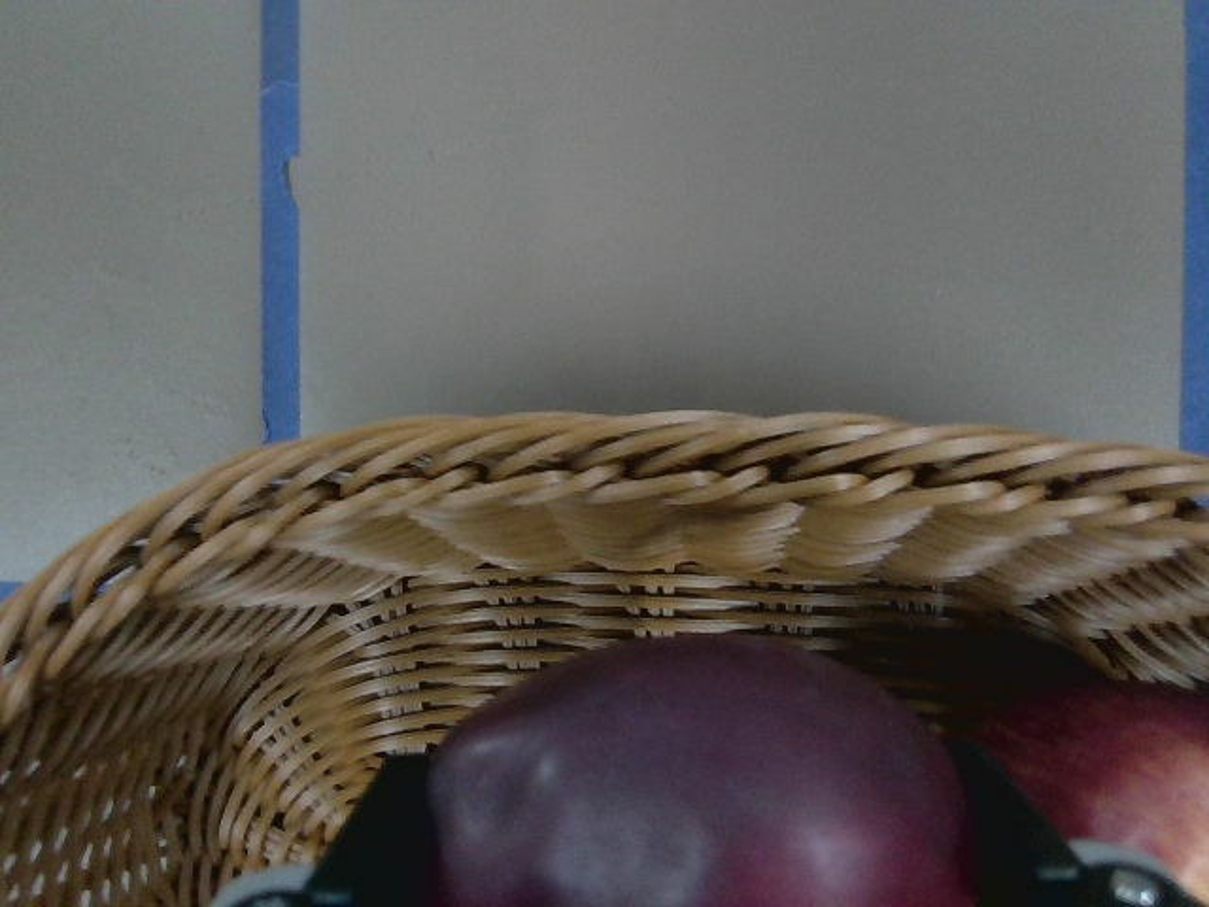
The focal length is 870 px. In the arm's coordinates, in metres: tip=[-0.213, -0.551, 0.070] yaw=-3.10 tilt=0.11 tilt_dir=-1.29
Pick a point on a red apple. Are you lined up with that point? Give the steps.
Red apple: pixel (686, 770)
Spot straight below the gripper: (675, 775)
Error right in the image ≈ 0.000 m
Error up in the image ≈ 0.012 m
Image right, in the arm's axes = (cos(yaw), sin(yaw)) = (cos(-3.10), sin(-3.10)) = (-0.999, -0.042)
Image up, in the arm's axes = (-sin(yaw), cos(yaw)) = (0.042, -0.999)
Move = error right · image right + error up · image up = 0.000 · (-0.999, -0.042) + 0.012 · (0.042, -0.999) = (0.001, -0.012) m
Goal = tip + move = (-0.213, -0.551) + (0.001, -0.012) = (-0.212, -0.563) m
Distance to move = √(0.001² + (-0.012)²) = 0.012 m
Lined up (within 0.02 m)? 0.012 < 0.02, so yes
